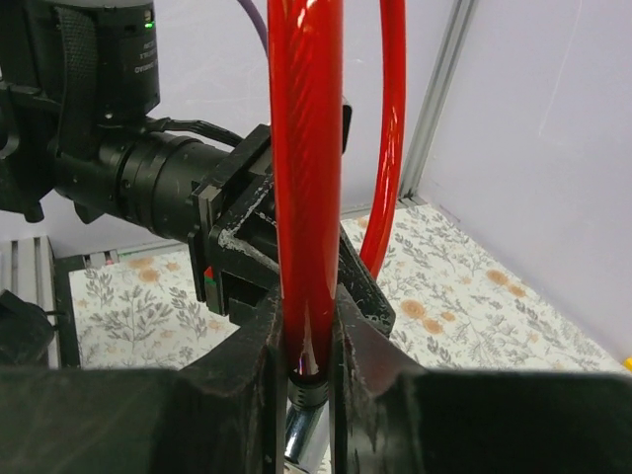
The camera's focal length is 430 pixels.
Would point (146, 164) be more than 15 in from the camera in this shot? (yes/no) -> no
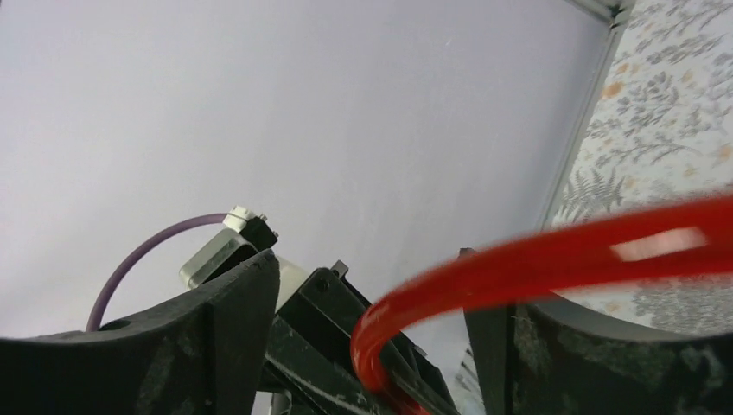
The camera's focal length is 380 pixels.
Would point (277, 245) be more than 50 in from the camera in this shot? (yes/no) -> no
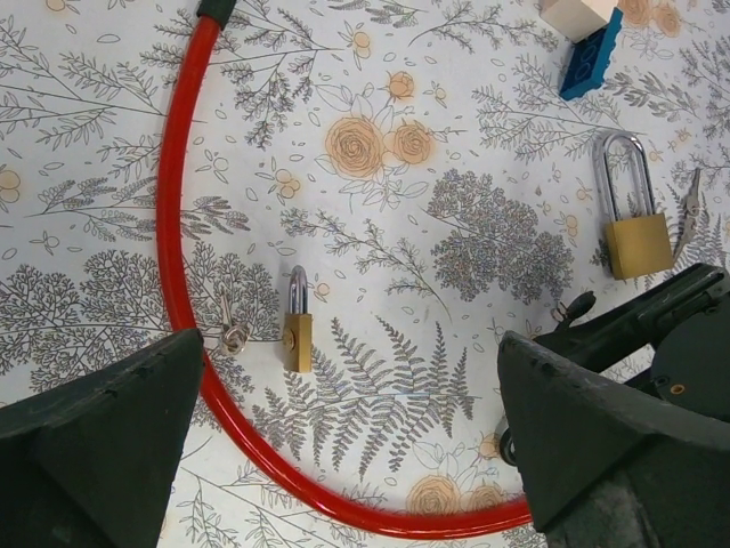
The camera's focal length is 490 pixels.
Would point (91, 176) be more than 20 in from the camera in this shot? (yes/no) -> no
